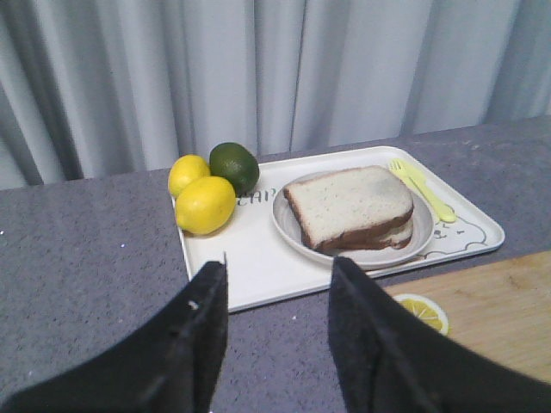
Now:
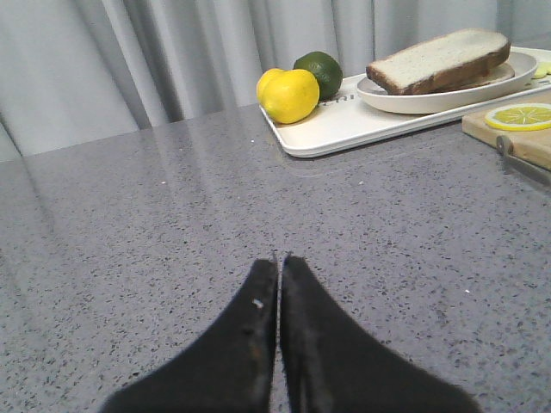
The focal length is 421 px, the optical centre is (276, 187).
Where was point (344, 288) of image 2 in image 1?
out of view
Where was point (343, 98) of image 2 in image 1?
[258, 196]
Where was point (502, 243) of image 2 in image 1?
out of view
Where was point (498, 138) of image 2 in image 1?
hidden
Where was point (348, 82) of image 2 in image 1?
[264, 167]
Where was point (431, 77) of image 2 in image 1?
[342, 234]
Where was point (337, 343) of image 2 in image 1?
on the gripper
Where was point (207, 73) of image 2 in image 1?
[113, 128]
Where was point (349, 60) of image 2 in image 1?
[268, 136]
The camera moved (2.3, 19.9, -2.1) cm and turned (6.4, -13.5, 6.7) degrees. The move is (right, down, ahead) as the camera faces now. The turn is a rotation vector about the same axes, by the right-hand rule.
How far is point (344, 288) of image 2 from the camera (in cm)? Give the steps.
Same point in image 1: out of view, so can't triangulate
Depth ≈ 23.4 cm
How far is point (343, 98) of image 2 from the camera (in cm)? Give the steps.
Same point in image 1: (258, 196)
Lens distortion: small
Corrected for the turn = (258, 196) rotated by (-6.4, 13.5, -6.7) degrees = (362, 240)
Shift in y = 240 − 98 = 142 px
Pixels from centre = 240 − 187 = 53 px
Depth = (focal length × move down − pixels from centre × move ahead) ÷ shift = (421 × 19.9 − 53 × (-2.1)) ÷ 142 = (8377.9 − (-111.3)) ÷ 142 = 8489.2 ÷ 142 = 59.8 cm
